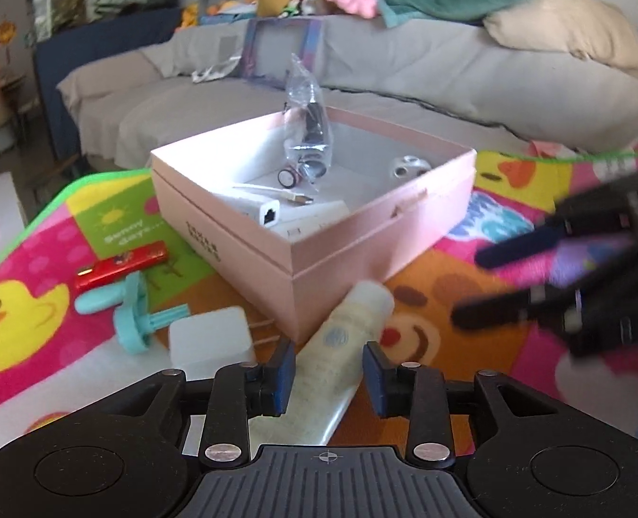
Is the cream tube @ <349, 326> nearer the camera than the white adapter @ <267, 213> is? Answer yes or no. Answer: yes
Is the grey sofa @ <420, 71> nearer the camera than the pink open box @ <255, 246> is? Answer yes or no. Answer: no
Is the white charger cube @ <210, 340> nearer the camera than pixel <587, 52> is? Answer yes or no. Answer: yes
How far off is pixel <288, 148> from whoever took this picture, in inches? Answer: 13.1 inches
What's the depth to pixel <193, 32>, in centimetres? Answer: 151.5 centimetres
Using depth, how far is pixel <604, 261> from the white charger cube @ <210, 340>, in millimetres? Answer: 183 millimetres
